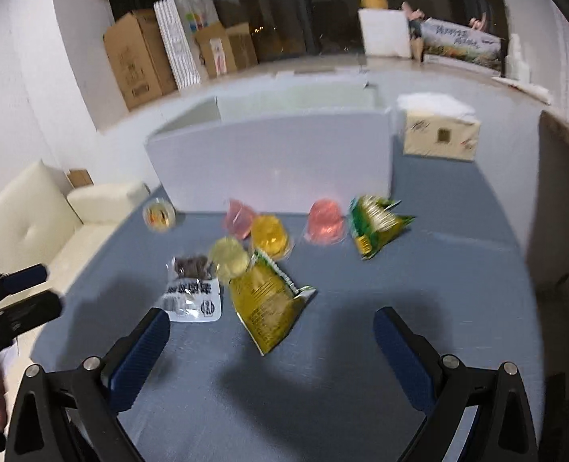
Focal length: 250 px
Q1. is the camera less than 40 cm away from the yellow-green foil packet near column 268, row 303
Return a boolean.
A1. true

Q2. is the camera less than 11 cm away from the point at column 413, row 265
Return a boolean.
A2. false

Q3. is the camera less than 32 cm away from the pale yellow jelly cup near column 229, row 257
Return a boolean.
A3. true

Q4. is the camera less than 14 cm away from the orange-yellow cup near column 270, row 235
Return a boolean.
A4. false

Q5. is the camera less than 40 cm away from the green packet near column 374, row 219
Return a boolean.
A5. true

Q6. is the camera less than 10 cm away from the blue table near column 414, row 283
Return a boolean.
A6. false

